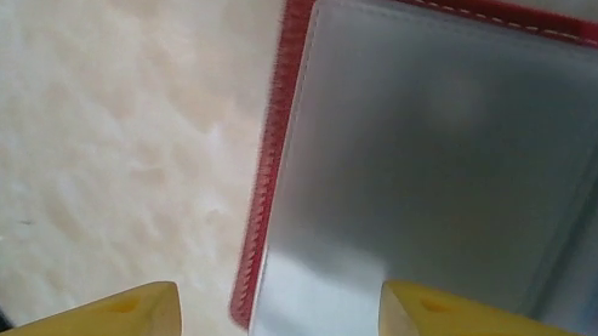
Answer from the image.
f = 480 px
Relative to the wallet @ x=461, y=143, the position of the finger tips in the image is lower.
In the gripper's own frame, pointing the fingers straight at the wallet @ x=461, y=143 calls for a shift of 34 mm to the right and 31 mm up.
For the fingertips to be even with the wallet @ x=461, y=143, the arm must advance 9 mm.
